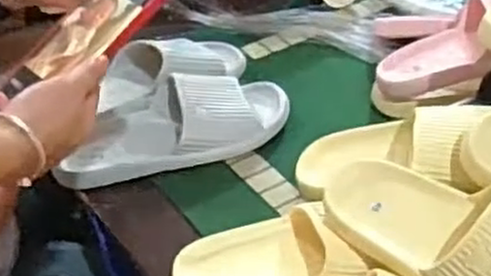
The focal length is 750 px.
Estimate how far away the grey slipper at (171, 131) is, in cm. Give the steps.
Edge pixels: (53, 170), (287, 119)
Actual span parallel to the image plane ≈ 28.0 cm
Span in the image = √((287 - 53)² + (170 - 119)²) = 239 px
Depth = focal length × actual span / span in the image = 750 × 28.0 / 239 = 87.9 cm
